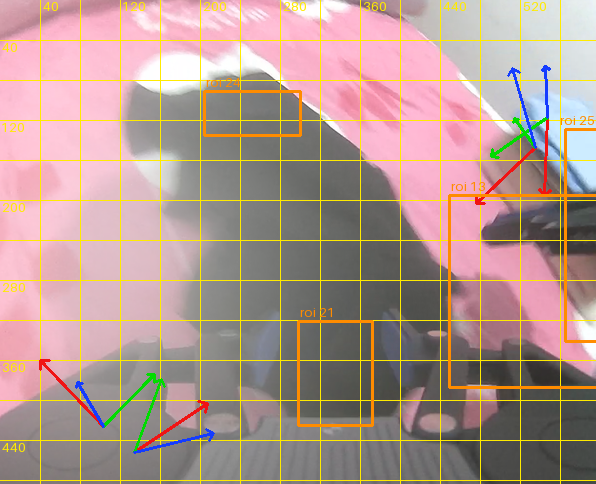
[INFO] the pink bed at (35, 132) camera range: 29 cm.
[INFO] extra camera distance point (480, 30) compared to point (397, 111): 61 cm.
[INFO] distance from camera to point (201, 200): 31 cm.
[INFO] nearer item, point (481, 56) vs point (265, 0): Point (265, 0).
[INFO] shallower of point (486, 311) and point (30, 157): Point (30, 157).
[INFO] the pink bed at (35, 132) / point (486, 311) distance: 53 cm.
